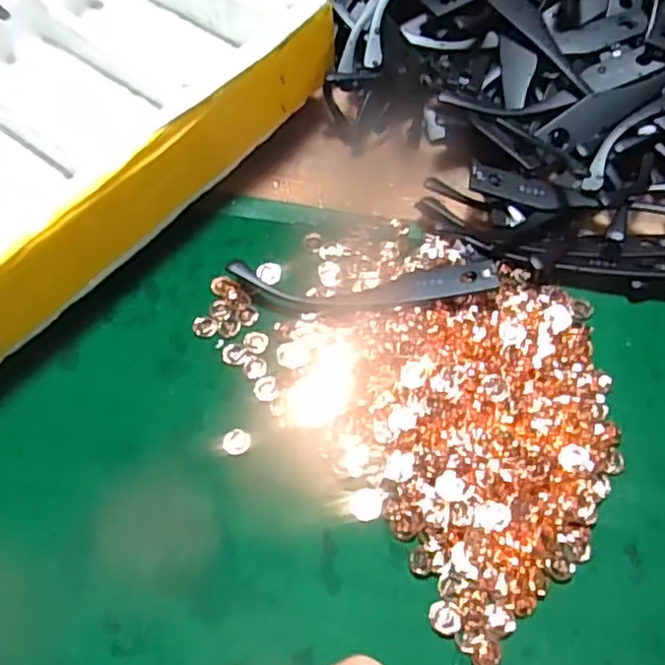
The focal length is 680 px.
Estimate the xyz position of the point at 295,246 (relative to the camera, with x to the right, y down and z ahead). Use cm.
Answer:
(-2.1, -4.8, 38.0)

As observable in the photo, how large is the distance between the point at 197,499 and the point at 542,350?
7.10 inches

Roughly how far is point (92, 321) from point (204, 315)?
0.192ft

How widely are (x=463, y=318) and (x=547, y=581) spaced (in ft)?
0.420

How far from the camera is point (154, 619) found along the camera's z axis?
285mm

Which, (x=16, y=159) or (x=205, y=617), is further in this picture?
(x=16, y=159)

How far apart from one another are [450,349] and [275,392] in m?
0.088

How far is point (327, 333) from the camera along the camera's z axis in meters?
0.348

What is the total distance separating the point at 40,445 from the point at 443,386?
0.192 m

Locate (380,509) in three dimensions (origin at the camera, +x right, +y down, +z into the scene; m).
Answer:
(0.021, 0.078, 0.302)

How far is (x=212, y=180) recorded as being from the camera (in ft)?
1.235

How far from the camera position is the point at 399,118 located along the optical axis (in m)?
0.429

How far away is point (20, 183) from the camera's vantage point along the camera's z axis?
0.454m

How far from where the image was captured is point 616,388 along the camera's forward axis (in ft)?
1.100

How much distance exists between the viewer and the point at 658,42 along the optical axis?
39.4cm

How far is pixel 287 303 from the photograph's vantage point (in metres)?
0.360

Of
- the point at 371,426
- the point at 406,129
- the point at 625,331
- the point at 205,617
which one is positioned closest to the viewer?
the point at 205,617

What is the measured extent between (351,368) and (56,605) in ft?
0.543

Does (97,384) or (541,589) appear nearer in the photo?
(541,589)

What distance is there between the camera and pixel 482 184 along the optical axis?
0.383m

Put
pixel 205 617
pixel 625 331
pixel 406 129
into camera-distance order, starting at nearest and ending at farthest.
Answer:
pixel 205 617
pixel 625 331
pixel 406 129

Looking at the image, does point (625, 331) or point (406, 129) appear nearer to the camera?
point (625, 331)

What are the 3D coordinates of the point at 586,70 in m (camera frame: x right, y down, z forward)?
(0.150, -0.155, 0.404)
